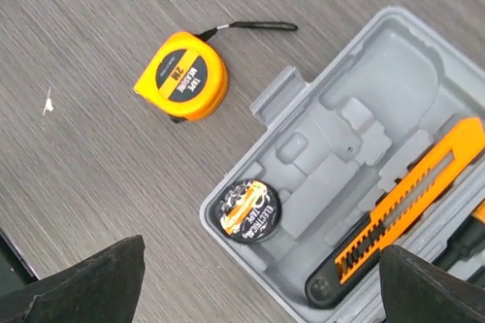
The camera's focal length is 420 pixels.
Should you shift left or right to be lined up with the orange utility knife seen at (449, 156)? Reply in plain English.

Looks like right.

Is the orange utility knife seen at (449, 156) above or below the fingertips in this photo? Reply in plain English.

The orange utility knife seen at (449, 156) appears above the fingertips in the photo.

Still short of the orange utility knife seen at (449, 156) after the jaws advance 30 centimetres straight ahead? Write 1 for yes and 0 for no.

0

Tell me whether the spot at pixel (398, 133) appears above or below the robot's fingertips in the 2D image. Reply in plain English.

The spot at pixel (398, 133) appears above the robot's fingertips in the 2D image.

